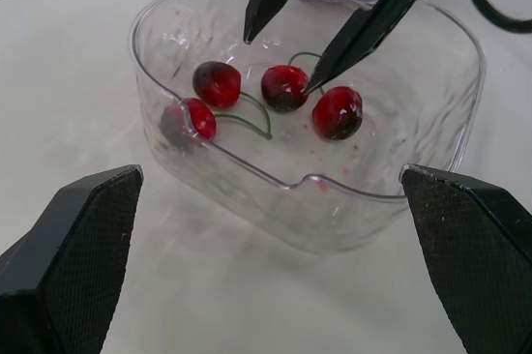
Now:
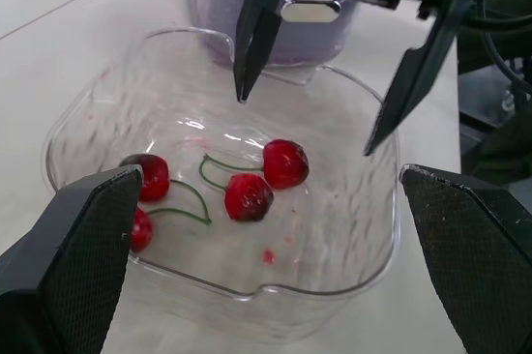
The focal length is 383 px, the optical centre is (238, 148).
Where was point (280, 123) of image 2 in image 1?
hidden
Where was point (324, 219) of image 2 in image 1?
[386, 155]
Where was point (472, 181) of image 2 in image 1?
on the gripper
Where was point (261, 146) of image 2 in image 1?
hidden
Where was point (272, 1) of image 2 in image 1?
moved
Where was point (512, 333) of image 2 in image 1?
on the gripper
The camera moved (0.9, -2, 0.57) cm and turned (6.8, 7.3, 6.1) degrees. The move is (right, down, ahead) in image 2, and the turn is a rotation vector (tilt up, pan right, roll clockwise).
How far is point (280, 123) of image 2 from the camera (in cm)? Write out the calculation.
Match in image 1: hidden, so can't triangulate
Estimated depth ≈ 29.9 cm
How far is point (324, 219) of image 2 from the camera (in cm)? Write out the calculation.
Match in image 1: (386, 155)
Lens distortion: small
Corrected for the turn = (386, 155) rotated by (-6.8, -7.3, -6.1) degrees = (335, 187)
Parallax in y = 187 - 219 = -32 px
Pixels from centre = 187 - 148 = 39 px
Depth = (focal length · move down - pixels from centre · move ahead) / parallax = (383 · (-2) - 39 · 0.57) / (-32) = (-766 - 22.23) / (-32) = -788.23 / (-32) = 24.6 cm
